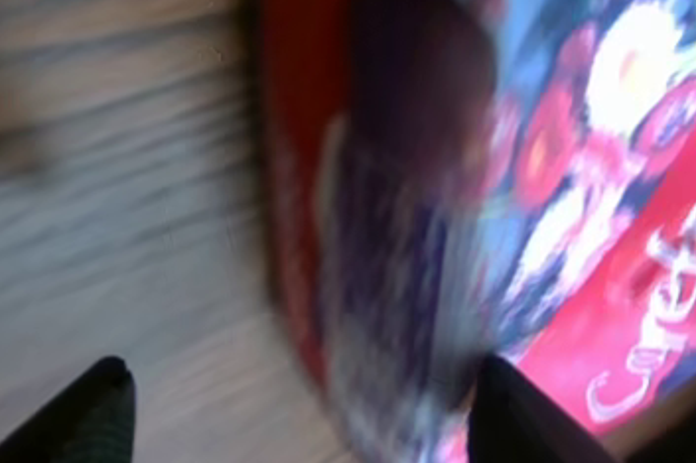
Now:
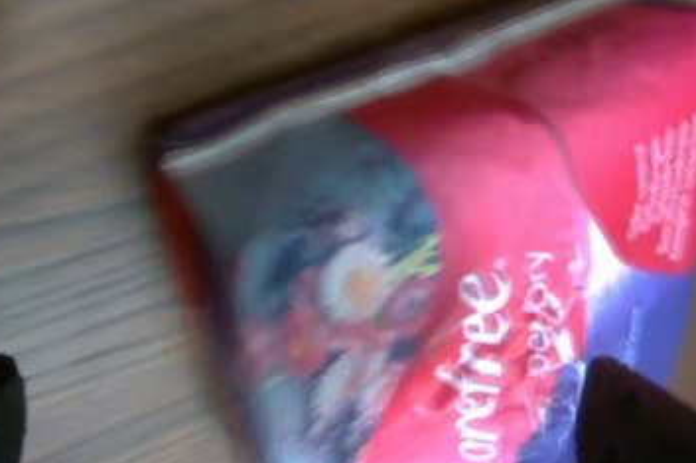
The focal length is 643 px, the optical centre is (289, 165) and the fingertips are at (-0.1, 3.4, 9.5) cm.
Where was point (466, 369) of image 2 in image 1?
[689, 238]
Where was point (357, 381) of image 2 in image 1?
[580, 229]
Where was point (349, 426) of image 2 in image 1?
[541, 299]
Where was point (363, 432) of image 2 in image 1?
[547, 312]
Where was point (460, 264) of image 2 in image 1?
out of view
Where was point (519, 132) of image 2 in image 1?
out of view
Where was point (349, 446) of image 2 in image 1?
[528, 327]
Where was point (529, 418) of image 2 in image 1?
out of view
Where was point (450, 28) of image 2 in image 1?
out of view
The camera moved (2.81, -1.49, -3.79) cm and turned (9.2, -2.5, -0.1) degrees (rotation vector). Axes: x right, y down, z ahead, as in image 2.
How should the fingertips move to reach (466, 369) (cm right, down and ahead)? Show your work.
In image 1: (689, 238)
Lens distortion: small
Without the rotation = (689, 238) rotated by (-9.2, 2.5, 0.1) degrees = (743, 350)
Shift in x = 743 - 466 = 277 px
Pixels from centre = 743 - 289 = 454 px
Depth = (focal length × move right - pixels from centre × move ahead) / shift = (643 × 2.81 - 454 × (-3.79)) / 277 = (1806.83 - (-1720.66)) / 277 = 3527.49 / 277 = 12.7 cm
Right of the camera = (x - centre x) × depth / focal length = (466 - 289) × 12.7 / 643 = 3.5 cm
Down from the camera = (y - centre y) × depth / focal length = (369 - 165) × 12.7 / 643 = 4.0 cm
From the fingertips = (right, down, depth) - fingertips = (3.5, 4.0, 12.7) - (-0.1, 3.4, 9.5) = (3.6, 0.6, 3.2) cm
Between the fingers? no
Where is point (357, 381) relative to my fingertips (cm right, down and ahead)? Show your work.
In image 1: (580, 229)
Lens distortion: small
Without the rotation = (580, 229) rotated by (-9.2, 2.5, 0.1) degrees = (624, 339)
Shift in x = 624 - 357 = 267 px
Pixels from centre = 624 - 289 = 335 px
Depth = (focal length × move right - pixels from centre × move ahead) / shift = (643 × 2.81 - 335 × (-3.79)) / 267 = (1806.83 - (-1269.65)) / 267 = 3076.48 / 267 = 11.5 cm
Right of the camera = (x - centre x) × depth / focal length = (357 - 289) × 11.5 / 643 = 1.2 cm
Down from the camera = (y - centre y) × depth / focal length = (381 - 165) × 11.5 / 643 = 3.9 cm
From the fingertips = (right, down, depth) - fingertips = (1.2, 3.9, 11.5) - (-0.1, 3.4, 9.5) = (1.3, 0.5, 2.0) cm
Between the fingers? no
